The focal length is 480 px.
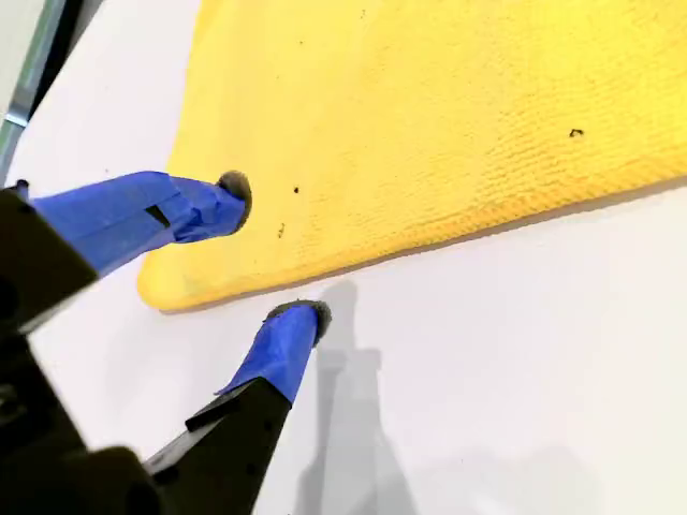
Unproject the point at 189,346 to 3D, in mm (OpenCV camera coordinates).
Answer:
(-87, 49, 268)

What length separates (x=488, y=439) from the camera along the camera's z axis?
14.1 cm

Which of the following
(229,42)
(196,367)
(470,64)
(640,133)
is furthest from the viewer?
(229,42)

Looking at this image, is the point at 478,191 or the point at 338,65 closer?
the point at 478,191

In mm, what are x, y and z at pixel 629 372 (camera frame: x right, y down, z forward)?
(70, 29, 121)

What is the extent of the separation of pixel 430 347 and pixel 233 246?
13.8 cm

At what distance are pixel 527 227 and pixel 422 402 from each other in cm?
6.6

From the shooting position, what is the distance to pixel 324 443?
183 mm

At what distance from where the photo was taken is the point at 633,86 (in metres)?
0.132

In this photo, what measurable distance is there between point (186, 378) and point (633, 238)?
0.717 feet

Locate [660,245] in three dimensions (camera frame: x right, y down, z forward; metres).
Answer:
(0.080, -0.003, 0.124)

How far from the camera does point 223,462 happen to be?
83 millimetres

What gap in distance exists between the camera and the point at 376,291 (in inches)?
7.34

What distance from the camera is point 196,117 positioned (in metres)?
0.369

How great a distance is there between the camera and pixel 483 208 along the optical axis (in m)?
0.156

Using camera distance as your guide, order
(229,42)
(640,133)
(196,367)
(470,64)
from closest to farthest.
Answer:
(640,133) < (470,64) < (196,367) < (229,42)

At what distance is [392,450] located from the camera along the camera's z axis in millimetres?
163

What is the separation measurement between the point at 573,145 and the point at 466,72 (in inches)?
2.27

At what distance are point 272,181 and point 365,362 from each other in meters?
0.118

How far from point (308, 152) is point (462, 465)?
15.7 cm

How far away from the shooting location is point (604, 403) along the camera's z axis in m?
0.123
